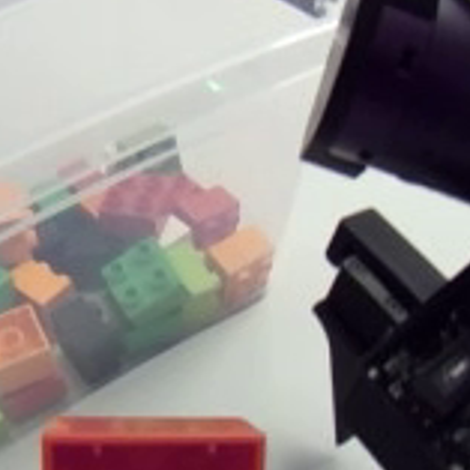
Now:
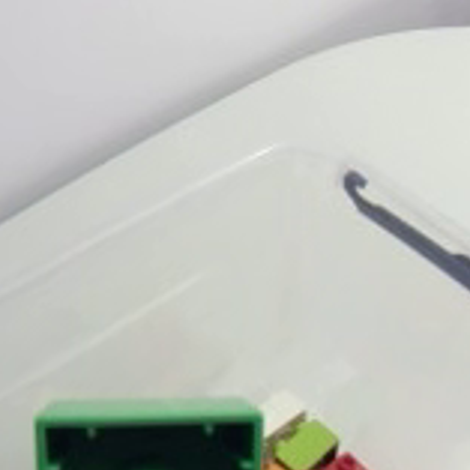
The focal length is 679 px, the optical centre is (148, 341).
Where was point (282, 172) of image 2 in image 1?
out of view
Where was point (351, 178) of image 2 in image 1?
out of view
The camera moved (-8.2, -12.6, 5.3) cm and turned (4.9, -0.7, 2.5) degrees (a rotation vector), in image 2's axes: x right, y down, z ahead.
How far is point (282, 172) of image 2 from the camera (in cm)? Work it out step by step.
In image 1: out of view, so can't triangulate
Estimated depth ≈ 28.2 cm
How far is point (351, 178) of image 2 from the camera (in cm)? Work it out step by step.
In image 1: out of view, so can't triangulate
Estimated depth ≈ 27.1 cm
